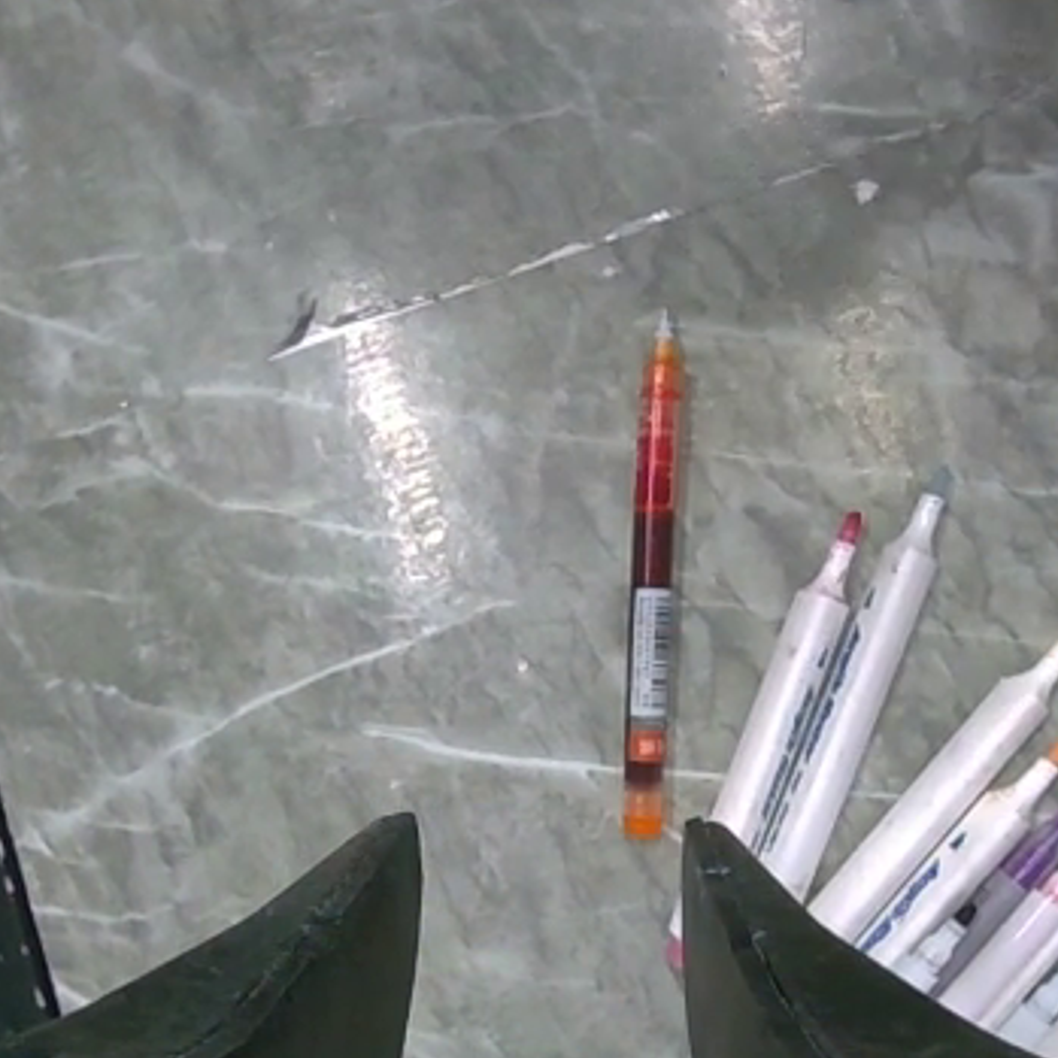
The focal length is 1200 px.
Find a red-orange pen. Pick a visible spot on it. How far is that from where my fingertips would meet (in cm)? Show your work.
Where the fingertips would meet: at (543, 848), depth: about 14.9 cm
Red-orange pen: at (647, 586), depth: about 27.6 cm
Forward = object depth - fingertip depth = 27.6 - 14.9 = 12.7 cm
Right of the fingertips: about 1.9 cm
Down from the fingertips: about -4.5 cm
Distance = sqrt(forward^2 + right^2 + down^2) = sqrt(12.7^2 + 1.9^2 + (-4.5)^2) = 13.6 cm
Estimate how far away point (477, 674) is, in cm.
29.3
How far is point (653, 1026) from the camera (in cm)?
28.9
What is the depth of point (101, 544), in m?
0.31
